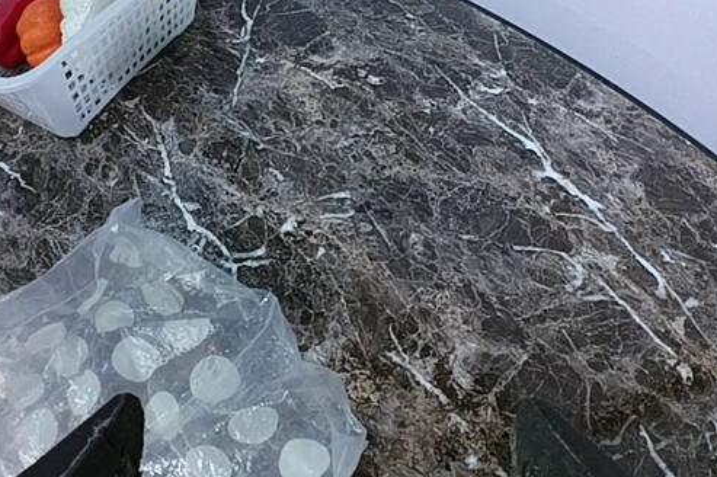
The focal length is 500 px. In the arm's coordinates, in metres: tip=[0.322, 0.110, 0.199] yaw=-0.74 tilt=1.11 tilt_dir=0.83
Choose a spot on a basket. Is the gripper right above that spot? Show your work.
Basket: at (64, 93)
Going straight down, the gripper lands at: (331, 476)
Offset right in the image: about -0.207 m
Offset up in the image: about 0.251 m
Image right, in the arm's axes = (cos(yaw), sin(yaw)) = (cos(-0.74), sin(-0.74)) = (0.738, -0.674)
Image up, in the arm's axes = (-sin(yaw), cos(yaw)) = (0.674, 0.738)
Move = offset right * image right + offset up * image up = -0.207 * (0.738, -0.674) + 0.251 * (0.674, 0.738) = (0.016, 0.325) m
New position = tip + move = (0.322, 0.110) + (0.016, 0.325) = (0.338, 0.435) m
Length of the move = sqrt(0.016^2 + 0.325^2) = 0.325 m
Lined up (within 0.02 m)? 0.325 >= 0.02, so no
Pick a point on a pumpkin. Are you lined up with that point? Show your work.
Pumpkin: at (38, 25)
Going straight down, the gripper lands at: (331, 476)
Offset right in the image: about -0.261 m
Offset up in the image: about 0.329 m
Image right, in the arm's axes = (cos(yaw), sin(yaw)) = (cos(-0.74), sin(-0.74)) = (0.738, -0.674)
Image up, in the arm's axes = (-sin(yaw), cos(yaw)) = (0.674, 0.738)
Move = offset right * image right + offset up * image up = -0.261 * (0.738, -0.674) + 0.329 * (0.674, 0.738) = (0.029, 0.419) m
New position = tip + move = (0.322, 0.110) + (0.029, 0.419) = (0.351, 0.529) m
Length of the move = sqrt(0.029^2 + 0.419^2) = 0.420 m
Lined up (within 0.02 m)? 0.420 >= 0.02, so no
